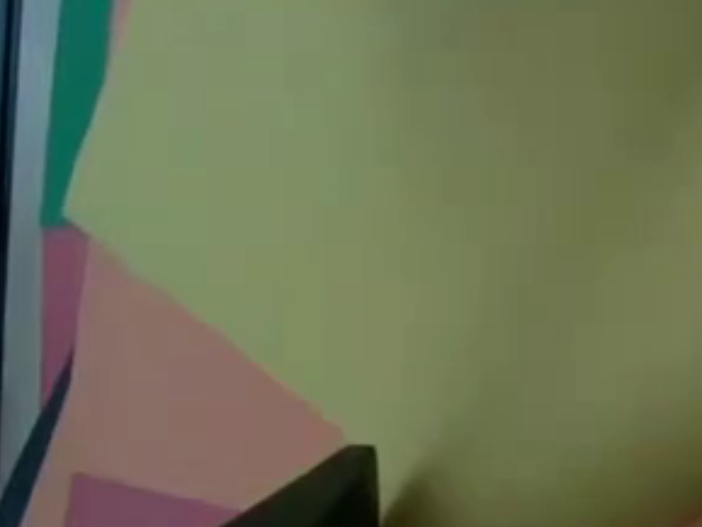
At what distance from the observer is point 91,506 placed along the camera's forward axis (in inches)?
10.23

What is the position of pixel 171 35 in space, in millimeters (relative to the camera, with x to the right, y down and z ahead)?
(-52, -68, 255)

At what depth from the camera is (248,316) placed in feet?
0.718

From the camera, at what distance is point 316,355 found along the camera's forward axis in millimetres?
197

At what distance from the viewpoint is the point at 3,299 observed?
0.329m

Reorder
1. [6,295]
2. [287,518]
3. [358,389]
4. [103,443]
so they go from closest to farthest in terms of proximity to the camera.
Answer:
1. [287,518]
2. [358,389]
3. [103,443]
4. [6,295]

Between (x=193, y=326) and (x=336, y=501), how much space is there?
163mm

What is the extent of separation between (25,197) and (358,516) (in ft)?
0.913

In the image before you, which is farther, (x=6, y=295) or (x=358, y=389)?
(x=6, y=295)

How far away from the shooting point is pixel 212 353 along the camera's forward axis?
228mm

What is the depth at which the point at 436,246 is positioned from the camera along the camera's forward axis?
0.172 m

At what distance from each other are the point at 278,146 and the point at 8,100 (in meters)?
0.186

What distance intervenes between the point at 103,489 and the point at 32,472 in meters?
0.049

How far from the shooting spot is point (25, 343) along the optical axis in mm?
313

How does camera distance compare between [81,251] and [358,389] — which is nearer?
[358,389]

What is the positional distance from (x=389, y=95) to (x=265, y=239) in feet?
0.175

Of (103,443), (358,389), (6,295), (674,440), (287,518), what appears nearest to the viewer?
(287,518)

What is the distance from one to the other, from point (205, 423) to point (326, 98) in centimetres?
9.5

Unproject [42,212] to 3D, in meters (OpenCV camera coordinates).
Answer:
(-0.112, -0.018, 0.317)

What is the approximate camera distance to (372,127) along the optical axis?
0.629 ft

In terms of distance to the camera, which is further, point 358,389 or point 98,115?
point 98,115

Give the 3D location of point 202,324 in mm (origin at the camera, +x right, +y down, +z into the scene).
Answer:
(-41, 18, 235)

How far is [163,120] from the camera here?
0.255 metres
